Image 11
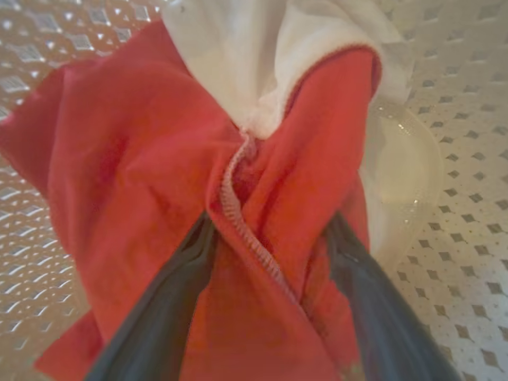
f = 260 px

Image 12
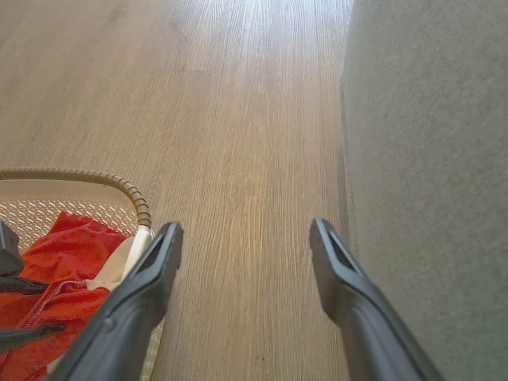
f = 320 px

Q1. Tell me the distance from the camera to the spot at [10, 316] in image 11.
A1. ~6.0 inches

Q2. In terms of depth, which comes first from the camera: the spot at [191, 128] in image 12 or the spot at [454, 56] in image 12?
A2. the spot at [454, 56] in image 12

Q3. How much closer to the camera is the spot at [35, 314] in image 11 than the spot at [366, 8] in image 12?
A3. 4.0 inches

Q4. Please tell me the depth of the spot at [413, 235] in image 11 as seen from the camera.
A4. ~6.4 inches

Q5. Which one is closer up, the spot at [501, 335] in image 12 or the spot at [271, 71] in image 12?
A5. the spot at [501, 335] in image 12

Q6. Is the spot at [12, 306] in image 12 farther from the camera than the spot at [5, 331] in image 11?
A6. yes

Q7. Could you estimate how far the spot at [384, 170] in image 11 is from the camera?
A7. ~6.2 inches

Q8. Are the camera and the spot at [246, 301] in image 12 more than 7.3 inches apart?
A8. yes

